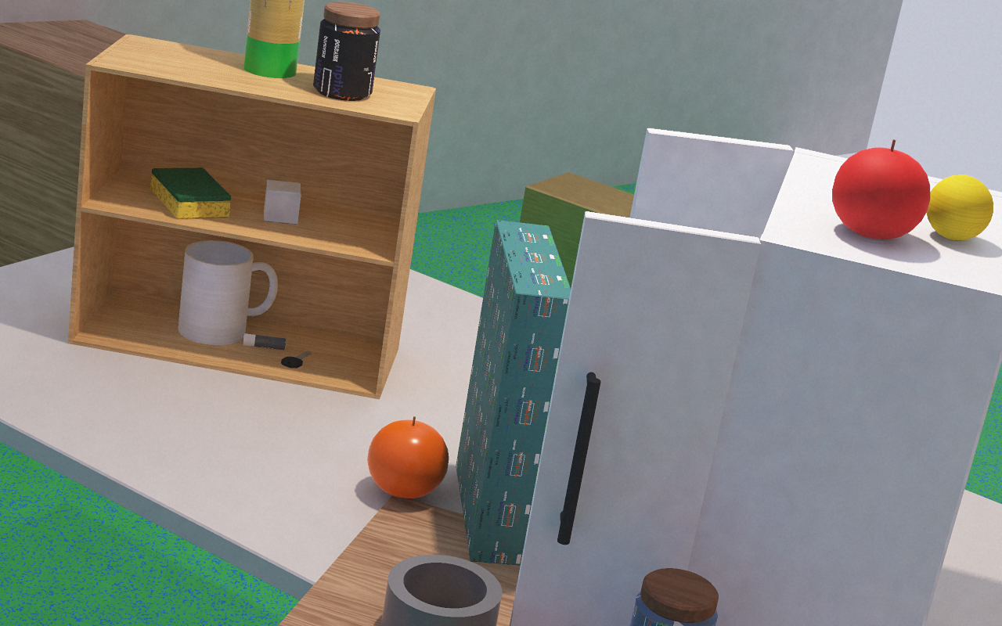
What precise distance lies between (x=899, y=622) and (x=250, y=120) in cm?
98.0

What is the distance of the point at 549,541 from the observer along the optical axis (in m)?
1.520

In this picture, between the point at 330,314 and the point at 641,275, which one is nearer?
the point at 641,275

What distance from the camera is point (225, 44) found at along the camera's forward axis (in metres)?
4.601

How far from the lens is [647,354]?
57.12 inches

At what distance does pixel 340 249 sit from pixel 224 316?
191mm

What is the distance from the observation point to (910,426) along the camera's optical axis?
143.8cm

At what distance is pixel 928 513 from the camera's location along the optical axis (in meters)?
1.459

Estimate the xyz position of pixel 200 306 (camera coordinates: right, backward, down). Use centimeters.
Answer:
(-35.5, -203.4, -0.8)

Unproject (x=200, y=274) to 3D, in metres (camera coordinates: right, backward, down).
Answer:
(-0.353, -2.021, -0.045)

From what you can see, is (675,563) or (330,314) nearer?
(675,563)

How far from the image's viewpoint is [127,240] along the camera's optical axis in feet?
6.943

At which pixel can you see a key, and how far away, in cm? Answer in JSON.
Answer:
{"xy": [294, 360], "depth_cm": 203.9}

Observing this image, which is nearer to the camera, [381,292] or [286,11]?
[286,11]

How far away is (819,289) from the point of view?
4.652 ft

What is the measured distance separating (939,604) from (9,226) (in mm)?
2908

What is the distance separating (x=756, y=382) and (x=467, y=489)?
0.406 m

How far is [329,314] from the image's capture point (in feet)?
6.983
